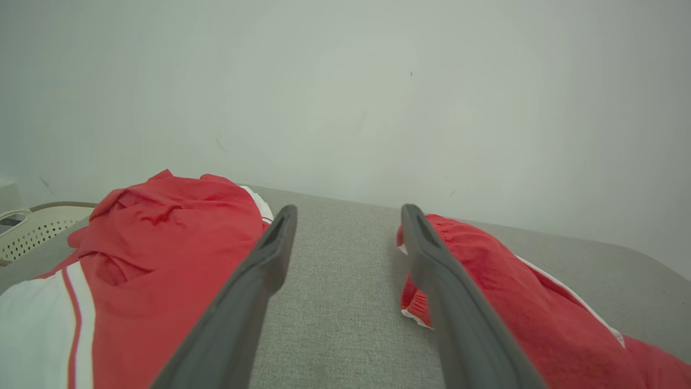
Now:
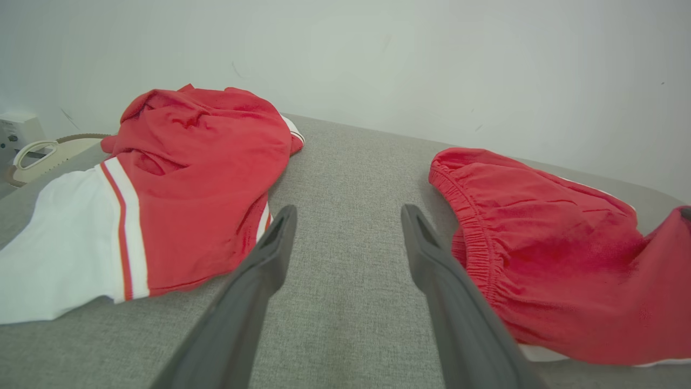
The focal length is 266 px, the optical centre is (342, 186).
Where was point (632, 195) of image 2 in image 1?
[601, 264]
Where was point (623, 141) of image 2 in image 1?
[589, 203]
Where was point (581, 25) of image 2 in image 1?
[535, 103]
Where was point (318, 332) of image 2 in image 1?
out of view
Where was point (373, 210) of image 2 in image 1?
[341, 310]
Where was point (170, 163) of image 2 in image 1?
[134, 268]
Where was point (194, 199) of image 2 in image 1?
[151, 316]
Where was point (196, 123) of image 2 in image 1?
[166, 219]
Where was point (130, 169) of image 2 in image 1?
[91, 277]
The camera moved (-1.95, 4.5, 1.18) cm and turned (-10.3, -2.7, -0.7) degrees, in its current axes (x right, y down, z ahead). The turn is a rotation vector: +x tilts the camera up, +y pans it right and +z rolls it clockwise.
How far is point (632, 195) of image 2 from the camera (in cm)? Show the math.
Same point in image 1: (601, 264)
Lens distortion: too large to triangulate
Depth by eye ≈ 40.2 cm
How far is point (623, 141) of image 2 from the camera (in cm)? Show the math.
Same point in image 1: (589, 203)
Lens distortion: too large to triangulate
Depth by eye ≈ 61.5 cm
